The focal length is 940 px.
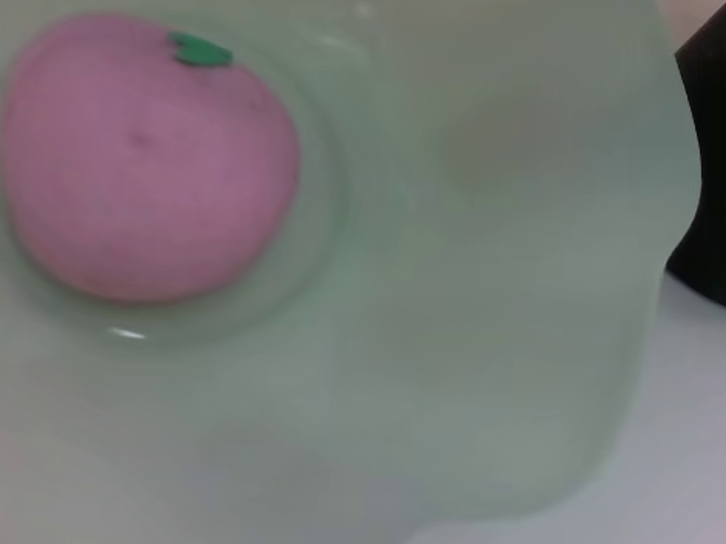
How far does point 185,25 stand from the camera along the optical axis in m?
0.24

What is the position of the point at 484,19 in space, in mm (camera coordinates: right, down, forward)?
(31, -64, 240)

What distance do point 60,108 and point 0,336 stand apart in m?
0.05

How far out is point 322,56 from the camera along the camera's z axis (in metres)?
0.25

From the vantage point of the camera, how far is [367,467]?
21.0 centimetres

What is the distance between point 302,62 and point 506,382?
0.334ft

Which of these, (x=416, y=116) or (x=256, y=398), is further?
(x=416, y=116)

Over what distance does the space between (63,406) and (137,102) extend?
6.8 centimetres

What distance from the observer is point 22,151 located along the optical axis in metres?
0.19

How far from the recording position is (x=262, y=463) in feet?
0.68

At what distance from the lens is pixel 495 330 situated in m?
0.22

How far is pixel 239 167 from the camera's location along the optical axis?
0.643 feet

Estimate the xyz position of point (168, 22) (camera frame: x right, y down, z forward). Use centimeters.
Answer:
(-5.1, -6.6, 24.5)

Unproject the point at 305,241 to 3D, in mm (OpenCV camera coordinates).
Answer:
(-14, -8, 233)

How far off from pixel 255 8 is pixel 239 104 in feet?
0.21

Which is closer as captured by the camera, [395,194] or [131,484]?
[131,484]

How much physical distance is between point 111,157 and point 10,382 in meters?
0.06

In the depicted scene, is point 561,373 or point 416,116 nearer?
point 561,373

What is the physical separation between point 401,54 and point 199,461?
121mm

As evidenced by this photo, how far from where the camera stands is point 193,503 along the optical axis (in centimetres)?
19.9

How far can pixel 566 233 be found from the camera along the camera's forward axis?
0.22 m
